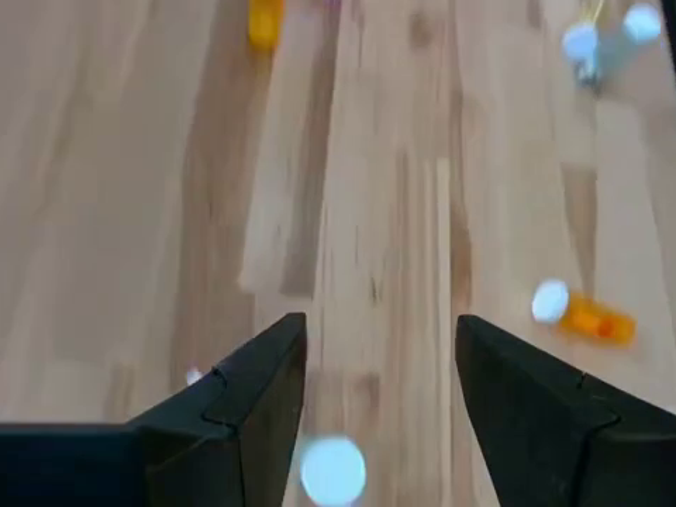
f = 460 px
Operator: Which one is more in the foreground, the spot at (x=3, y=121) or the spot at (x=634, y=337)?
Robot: spot at (x=3, y=121)
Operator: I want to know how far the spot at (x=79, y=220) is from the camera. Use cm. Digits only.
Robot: 26
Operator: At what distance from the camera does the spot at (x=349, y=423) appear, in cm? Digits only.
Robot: 26
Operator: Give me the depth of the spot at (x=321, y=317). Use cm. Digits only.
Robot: 27
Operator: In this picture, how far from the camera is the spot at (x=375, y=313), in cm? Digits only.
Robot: 28
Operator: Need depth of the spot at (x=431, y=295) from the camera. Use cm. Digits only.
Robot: 29
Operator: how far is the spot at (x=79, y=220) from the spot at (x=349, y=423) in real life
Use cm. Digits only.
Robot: 19
